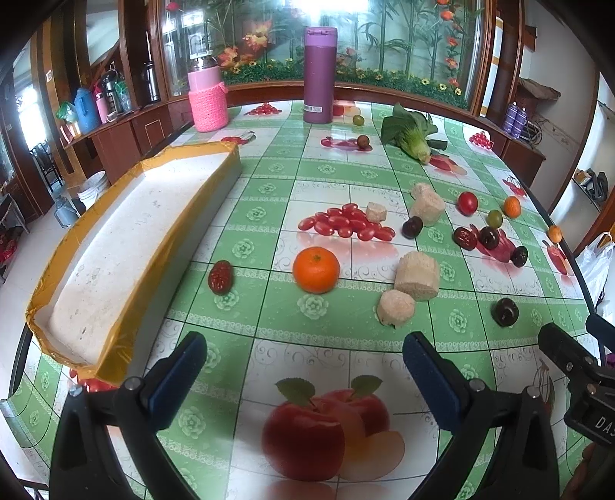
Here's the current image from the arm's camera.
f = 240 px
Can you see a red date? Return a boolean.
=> True
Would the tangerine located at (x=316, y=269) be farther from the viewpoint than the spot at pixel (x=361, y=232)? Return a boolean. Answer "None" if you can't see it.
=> False
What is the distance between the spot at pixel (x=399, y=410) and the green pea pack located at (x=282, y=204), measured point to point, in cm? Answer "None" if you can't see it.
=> None
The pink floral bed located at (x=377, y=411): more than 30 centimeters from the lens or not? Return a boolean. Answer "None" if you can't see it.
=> None
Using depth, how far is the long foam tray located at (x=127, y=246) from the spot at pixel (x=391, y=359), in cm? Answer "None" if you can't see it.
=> 28.2 centimeters
